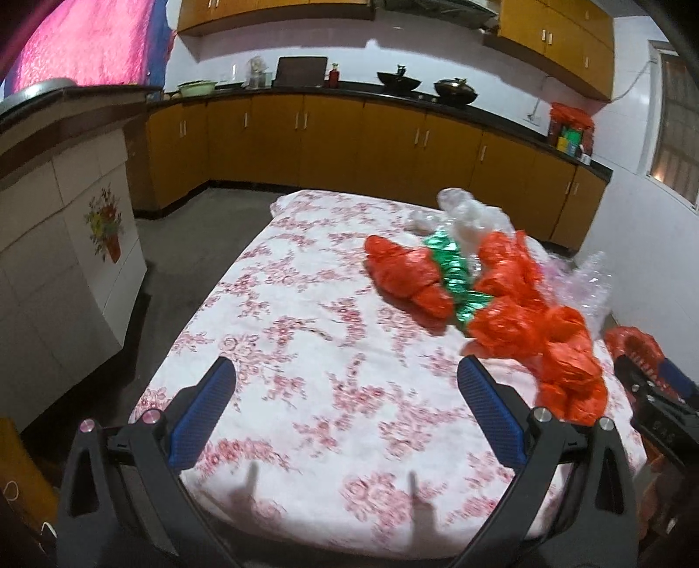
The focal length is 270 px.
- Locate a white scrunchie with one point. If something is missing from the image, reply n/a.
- n/a
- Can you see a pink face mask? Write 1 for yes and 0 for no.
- 0
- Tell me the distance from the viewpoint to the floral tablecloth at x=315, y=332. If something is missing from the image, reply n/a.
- ~251mm
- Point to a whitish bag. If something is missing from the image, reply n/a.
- x=472, y=219
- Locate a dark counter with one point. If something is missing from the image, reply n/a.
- x=357, y=91
